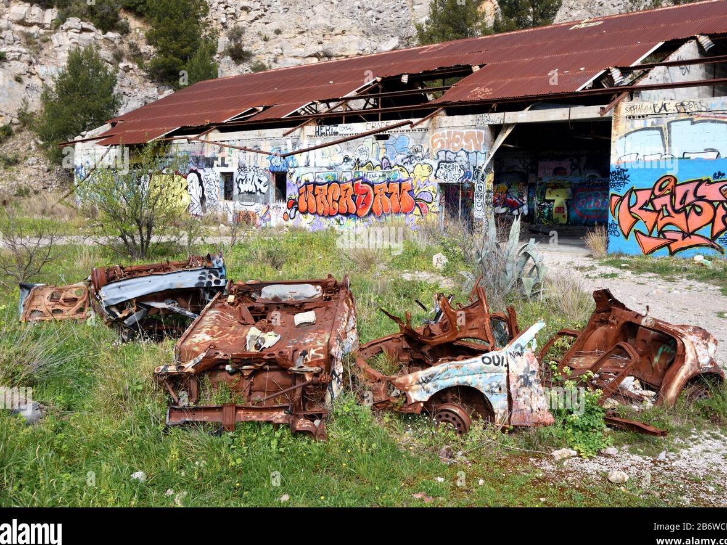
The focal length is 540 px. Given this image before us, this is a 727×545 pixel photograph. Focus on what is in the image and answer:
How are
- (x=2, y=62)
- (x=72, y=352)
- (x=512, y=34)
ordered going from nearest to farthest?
(x=72, y=352)
(x=512, y=34)
(x=2, y=62)

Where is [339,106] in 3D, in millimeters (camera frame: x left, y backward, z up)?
(928, -21028, 6413)

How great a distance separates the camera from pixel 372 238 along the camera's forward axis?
14.6 m

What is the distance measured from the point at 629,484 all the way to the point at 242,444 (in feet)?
9.32

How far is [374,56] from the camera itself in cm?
2540

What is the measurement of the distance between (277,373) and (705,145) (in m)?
13.0

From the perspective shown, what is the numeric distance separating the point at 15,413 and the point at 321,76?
2260cm

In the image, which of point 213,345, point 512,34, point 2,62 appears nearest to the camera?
point 213,345

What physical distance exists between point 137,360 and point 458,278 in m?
6.28

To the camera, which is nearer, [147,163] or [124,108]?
[147,163]

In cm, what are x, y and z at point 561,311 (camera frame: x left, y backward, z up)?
(-282, -772, -56)

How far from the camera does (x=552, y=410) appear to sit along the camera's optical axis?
15.6ft

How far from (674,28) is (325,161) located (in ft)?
39.3

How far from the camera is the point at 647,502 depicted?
3627mm

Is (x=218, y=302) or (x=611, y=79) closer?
(x=218, y=302)

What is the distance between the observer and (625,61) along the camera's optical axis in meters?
15.2

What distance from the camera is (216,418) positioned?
169 inches

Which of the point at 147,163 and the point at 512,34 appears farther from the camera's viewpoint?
the point at 512,34

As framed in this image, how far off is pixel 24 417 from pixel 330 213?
15653 mm

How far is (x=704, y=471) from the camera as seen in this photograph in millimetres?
4050

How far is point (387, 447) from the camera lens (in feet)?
14.0

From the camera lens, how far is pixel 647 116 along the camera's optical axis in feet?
45.5
